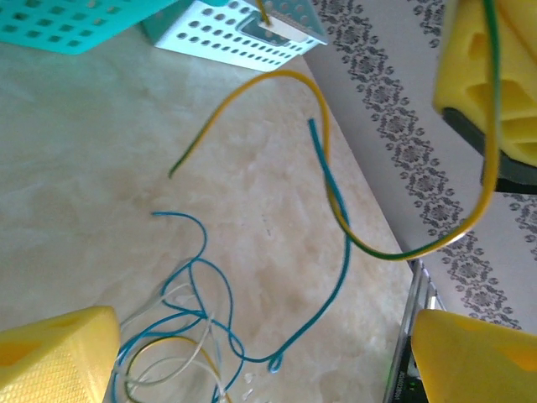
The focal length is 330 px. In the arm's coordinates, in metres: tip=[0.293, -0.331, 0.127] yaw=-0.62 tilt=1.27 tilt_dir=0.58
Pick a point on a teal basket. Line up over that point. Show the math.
Teal basket: pixel (68, 27)
Going straight down, the gripper lands at: (86, 370)
Offset right in the picture ≈ -0.080 m
Offset up in the picture ≈ 0.153 m
Picture right, in the arm's axes = (cos(yaw), sin(yaw)) = (cos(-0.62), sin(-0.62)) = (0.814, -0.581)
Picture up, in the arm's axes = (-sin(yaw), cos(yaw)) = (0.581, 0.814)
Move = offset right * picture right + offset up * picture up = -0.080 * (0.814, -0.581) + 0.153 * (0.581, 0.814) = (0.024, 0.171) m
New position = tip + move = (0.293, -0.331) + (0.024, 0.171) = (0.317, -0.160) m
Length of the move = sqrt(0.024^2 + 0.171^2) = 0.173 m
Lined up already (within 0.02 m)? 0.173 >= 0.02, so no
